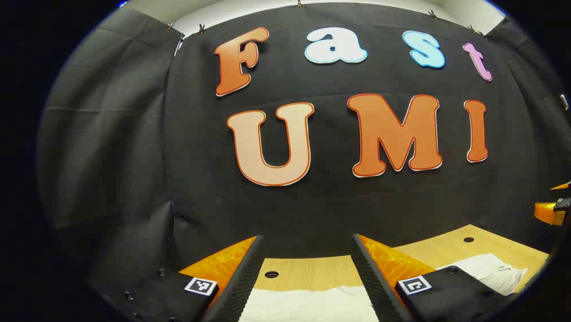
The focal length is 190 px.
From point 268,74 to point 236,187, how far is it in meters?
0.488

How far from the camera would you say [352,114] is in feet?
1.764

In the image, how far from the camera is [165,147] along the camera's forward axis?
0.673 m

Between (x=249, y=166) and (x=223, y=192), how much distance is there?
16.1cm

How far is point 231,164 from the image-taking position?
65.5 centimetres

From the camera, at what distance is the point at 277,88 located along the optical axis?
23.80 inches

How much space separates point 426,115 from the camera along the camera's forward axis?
47.5 centimetres

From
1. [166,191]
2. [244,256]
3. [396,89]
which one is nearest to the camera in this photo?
[244,256]

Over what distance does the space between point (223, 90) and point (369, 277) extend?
77.2cm

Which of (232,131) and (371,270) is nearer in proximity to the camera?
(371,270)

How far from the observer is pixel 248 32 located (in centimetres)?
63.9

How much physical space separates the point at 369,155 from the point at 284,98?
36.0 centimetres

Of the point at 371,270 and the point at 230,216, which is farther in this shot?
the point at 230,216

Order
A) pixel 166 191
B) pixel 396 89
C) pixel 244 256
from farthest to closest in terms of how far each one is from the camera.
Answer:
pixel 166 191 → pixel 396 89 → pixel 244 256

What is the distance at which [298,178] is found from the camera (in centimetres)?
59.2

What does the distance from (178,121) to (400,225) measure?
1019 mm

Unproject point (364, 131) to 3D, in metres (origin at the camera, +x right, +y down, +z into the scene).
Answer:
(0.248, -0.108, 0.529)

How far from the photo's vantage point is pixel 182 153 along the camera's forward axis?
66.9cm

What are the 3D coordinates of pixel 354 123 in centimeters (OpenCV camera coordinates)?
(21.5, -13.5, 53.9)

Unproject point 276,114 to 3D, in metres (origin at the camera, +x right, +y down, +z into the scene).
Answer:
(-0.034, -0.178, 0.603)

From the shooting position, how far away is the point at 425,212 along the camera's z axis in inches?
19.73

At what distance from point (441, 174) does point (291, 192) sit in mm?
552

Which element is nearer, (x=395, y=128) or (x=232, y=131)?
(x=395, y=128)
